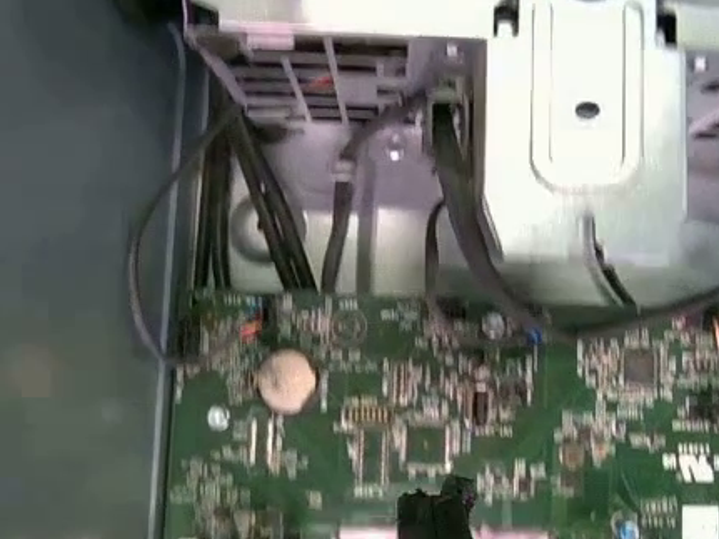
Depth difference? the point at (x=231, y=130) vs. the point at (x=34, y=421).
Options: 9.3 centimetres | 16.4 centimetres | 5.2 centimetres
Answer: 9.3 centimetres
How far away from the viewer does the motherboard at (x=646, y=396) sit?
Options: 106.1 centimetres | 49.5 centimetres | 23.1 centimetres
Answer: 23.1 centimetres
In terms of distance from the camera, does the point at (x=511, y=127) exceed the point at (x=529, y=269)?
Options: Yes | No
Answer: No
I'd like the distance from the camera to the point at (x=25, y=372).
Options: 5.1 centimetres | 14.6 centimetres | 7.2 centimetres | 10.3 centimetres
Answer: 14.6 centimetres
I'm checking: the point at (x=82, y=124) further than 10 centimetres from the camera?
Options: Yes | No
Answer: Yes
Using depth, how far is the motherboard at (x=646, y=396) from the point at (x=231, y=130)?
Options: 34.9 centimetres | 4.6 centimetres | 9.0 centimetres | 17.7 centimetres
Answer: 17.7 centimetres
